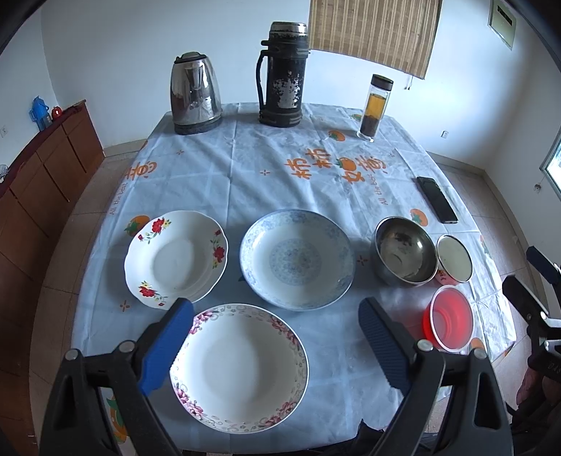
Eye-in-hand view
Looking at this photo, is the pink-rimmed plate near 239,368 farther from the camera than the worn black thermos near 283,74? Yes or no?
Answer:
No
